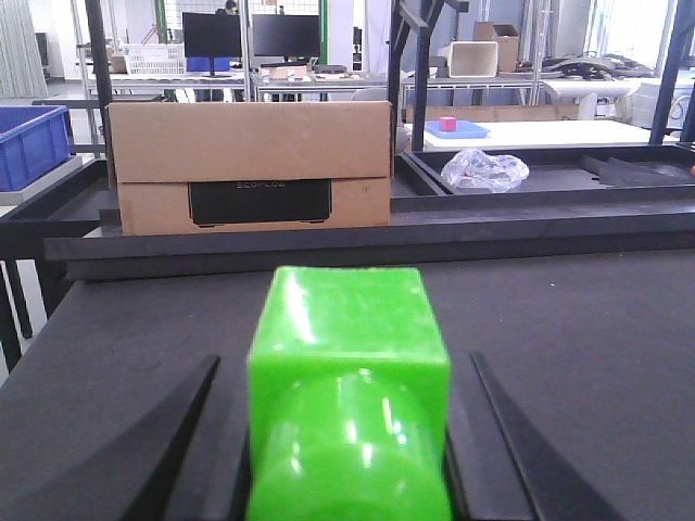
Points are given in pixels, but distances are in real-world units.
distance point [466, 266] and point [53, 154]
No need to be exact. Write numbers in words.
one thousand two hundred eleven millimetres
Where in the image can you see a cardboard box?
[249, 162]
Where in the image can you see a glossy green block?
[348, 326]
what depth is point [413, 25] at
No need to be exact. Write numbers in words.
one thousand four hundred eighty-eight millimetres
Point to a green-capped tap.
can't see any green-capped tap
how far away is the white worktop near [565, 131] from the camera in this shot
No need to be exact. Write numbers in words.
two thousand two hundred seventeen millimetres
